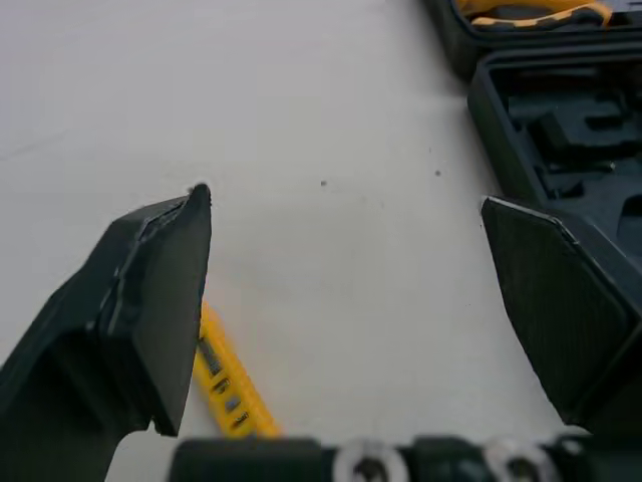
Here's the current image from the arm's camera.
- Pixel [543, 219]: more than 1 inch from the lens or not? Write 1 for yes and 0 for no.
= 1
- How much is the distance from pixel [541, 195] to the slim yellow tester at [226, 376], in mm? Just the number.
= 166
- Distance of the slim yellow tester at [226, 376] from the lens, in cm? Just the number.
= 16.4
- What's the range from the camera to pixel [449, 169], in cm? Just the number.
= 22.1
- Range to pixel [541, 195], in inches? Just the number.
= 7.4
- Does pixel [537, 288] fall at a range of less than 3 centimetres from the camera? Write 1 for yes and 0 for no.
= 0
